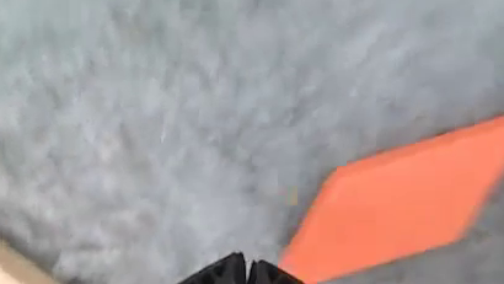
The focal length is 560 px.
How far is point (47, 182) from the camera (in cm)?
14.0
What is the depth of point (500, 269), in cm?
15.8
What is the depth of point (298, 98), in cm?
13.7
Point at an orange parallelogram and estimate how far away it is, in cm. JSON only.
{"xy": [413, 199], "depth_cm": 14.1}
